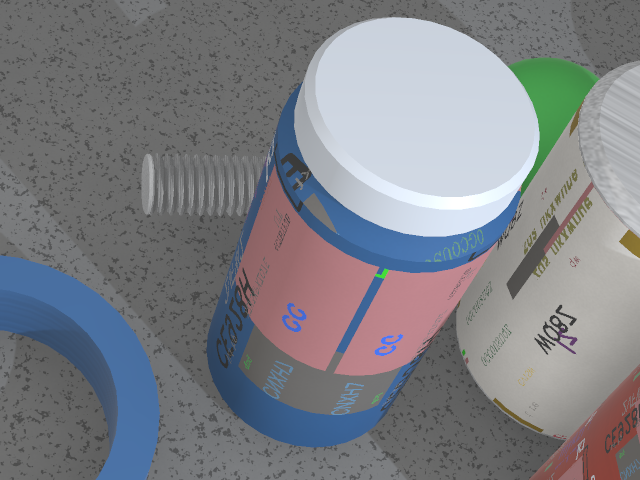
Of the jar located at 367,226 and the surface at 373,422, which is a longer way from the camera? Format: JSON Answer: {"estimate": "surface at 373,422"}
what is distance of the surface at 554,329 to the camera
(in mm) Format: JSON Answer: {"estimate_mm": 357}
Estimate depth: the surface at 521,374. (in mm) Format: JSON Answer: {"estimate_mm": 379}
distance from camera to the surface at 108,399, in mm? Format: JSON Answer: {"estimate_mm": 359}
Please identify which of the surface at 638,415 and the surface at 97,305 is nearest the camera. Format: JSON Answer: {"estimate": "surface at 638,415"}
